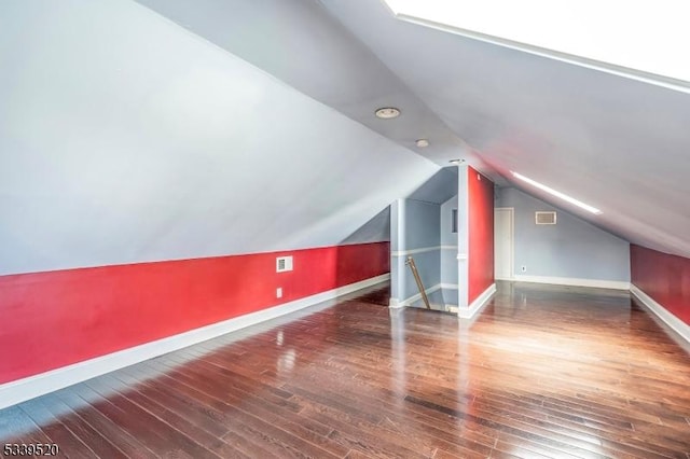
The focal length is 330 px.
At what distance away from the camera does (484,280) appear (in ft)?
19.6

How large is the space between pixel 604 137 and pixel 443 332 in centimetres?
318

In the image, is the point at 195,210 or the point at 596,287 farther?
the point at 596,287

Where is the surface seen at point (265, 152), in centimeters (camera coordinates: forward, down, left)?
(277, -64, 66)

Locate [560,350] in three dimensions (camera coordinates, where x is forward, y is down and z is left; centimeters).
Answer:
(353, 129, -229)

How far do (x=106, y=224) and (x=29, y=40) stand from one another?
1.52 metres

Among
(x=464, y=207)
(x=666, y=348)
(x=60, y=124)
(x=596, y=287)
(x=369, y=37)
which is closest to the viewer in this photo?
(x=369, y=37)

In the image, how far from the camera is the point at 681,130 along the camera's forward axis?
3.35 feet

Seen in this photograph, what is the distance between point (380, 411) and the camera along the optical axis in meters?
2.37

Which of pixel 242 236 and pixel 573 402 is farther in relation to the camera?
pixel 242 236

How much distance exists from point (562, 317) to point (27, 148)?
5.95 meters

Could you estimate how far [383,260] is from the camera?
25.3 ft

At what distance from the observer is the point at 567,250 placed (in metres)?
7.39

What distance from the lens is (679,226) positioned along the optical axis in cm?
235

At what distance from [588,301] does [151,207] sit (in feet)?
22.1

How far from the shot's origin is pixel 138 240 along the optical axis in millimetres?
2961

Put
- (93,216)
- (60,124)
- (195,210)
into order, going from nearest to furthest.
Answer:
(60,124) < (93,216) < (195,210)

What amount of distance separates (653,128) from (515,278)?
7.57m

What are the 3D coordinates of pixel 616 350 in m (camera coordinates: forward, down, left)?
(3.52, 1.29, -2.87)

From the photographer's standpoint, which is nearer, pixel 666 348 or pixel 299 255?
pixel 666 348

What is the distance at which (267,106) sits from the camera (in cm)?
233

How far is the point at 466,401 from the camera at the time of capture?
249cm

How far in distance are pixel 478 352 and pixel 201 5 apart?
11.9 feet
